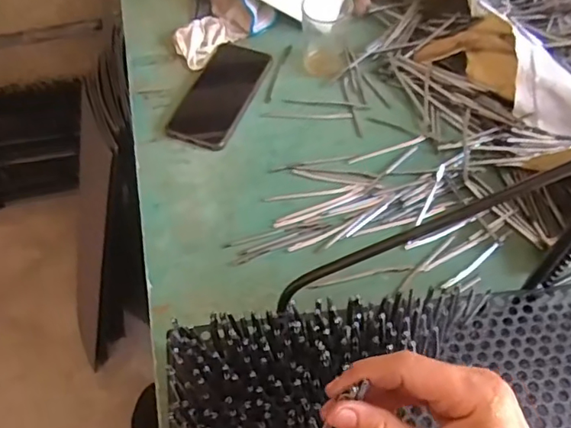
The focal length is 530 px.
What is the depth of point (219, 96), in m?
0.63
